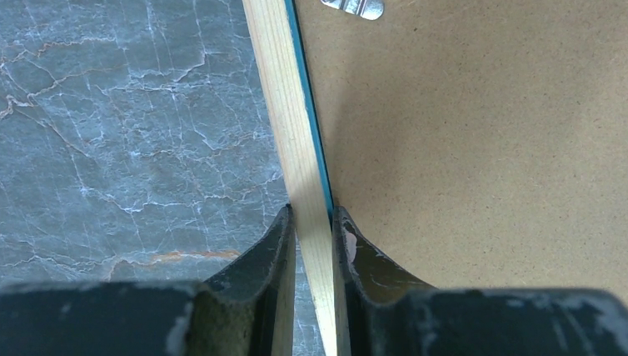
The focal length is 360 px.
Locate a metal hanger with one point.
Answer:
(351, 1)

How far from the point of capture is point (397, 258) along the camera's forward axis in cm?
16.4

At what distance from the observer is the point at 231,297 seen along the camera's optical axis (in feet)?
0.218

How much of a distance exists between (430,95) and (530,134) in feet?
0.132

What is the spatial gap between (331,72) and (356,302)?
0.320 feet

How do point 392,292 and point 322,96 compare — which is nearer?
point 392,292

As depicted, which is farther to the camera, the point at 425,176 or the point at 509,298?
the point at 425,176

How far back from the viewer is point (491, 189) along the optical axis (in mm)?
143

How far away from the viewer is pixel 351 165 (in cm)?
15.2

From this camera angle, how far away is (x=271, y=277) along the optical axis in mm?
81

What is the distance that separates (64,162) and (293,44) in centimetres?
13.4

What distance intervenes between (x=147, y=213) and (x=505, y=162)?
16.7 centimetres

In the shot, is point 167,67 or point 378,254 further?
point 167,67

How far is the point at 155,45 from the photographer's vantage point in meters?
0.151

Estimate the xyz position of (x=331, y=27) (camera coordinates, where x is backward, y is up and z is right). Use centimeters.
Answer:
(-13.3, 5.6, 0.6)

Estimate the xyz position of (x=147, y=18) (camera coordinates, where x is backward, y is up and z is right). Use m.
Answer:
(-0.148, 0.066, -0.069)

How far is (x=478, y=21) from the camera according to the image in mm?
122

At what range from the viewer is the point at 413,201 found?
0.152 metres
